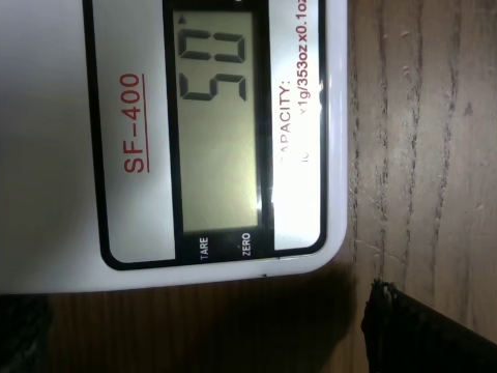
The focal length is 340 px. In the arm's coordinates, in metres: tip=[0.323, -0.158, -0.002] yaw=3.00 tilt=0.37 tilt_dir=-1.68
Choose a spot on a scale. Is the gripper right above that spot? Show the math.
Scale: pixel (198, 141)
Spot straight below the gripper: (207, 296)
Gap right in the picture ≈ -0.003 m
Gap up in the picture ≈ 0.046 m
Picture right, in the arm's axes = (cos(yaw), sin(yaw)) = (cos(3.00), sin(3.00)) = (-0.990, 0.141)
Picture up, in the arm's axes = (-sin(yaw), cos(yaw)) = (-0.141, -0.990)
Move = gap right × picture right + gap up × picture up = -0.003 × (-0.990, 0.141) + 0.046 × (-0.141, -0.990) = (-0.004, -0.046) m
Goal = tip + move = (0.323, -0.158) + (-0.004, -0.046) = (0.319, -0.204) m
Length of the move = √((-0.004)² + (-0.046)²) = 0.046 m
Lined up (within 0.02 m)? 0.046 ≥ 0.02, so no
